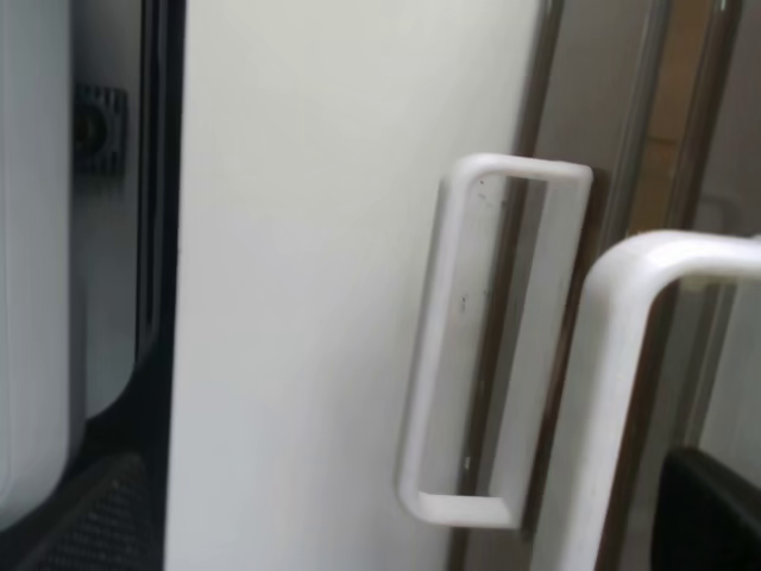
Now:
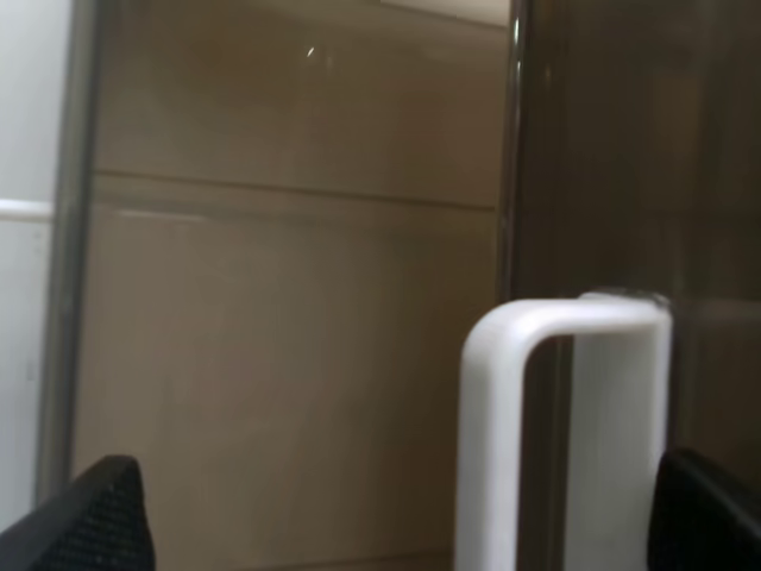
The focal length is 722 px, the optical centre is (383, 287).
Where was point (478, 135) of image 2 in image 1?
out of view
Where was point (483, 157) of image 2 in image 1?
out of view
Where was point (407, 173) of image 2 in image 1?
out of view
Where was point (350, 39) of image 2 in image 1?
out of view
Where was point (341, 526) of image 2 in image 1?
hidden
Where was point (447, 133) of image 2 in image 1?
out of view
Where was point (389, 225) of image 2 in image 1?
out of view
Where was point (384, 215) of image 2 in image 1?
out of view
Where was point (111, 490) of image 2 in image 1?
on the gripper
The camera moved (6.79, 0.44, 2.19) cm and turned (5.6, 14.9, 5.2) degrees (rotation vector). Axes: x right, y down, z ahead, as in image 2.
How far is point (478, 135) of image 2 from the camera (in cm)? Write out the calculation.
Same point in image 1: out of view, so can't triangulate
Estimated depth ≈ 26.7 cm
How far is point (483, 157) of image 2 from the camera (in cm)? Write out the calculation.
Same point in image 1: out of view, so can't triangulate
Estimated depth ≈ 26.9 cm
